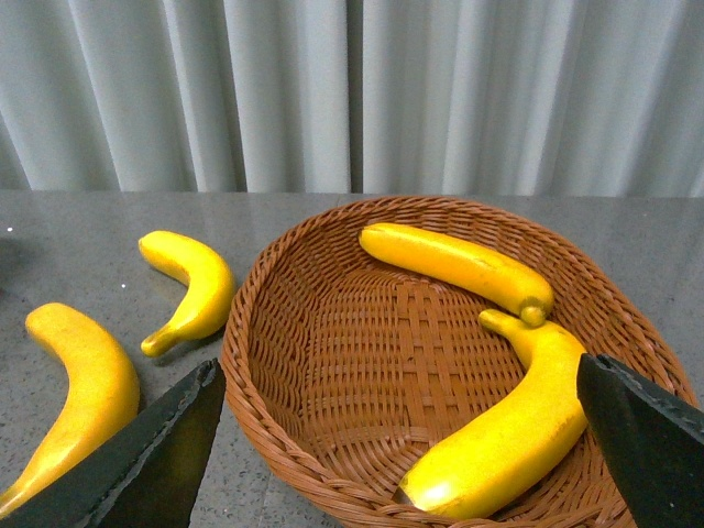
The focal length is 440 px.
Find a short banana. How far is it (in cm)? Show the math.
Position in the image: (455, 261)
Endpoints: (450, 283), (469, 241)
Size in pixels = sqrt((469 - 450)**2 + (283 - 241)**2) = 46 px
Actual size ~ 4.0 cm
Distance from the camera = focal length * actual size / size in pixels = 440 * 4.0 / 46 = 38.3 cm
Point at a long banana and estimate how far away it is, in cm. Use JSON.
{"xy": [487, 462], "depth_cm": 20.4}
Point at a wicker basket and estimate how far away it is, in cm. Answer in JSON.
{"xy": [358, 358], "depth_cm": 32.1}
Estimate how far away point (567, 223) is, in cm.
55.2
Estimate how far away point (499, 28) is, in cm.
54.3
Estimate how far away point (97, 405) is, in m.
0.249
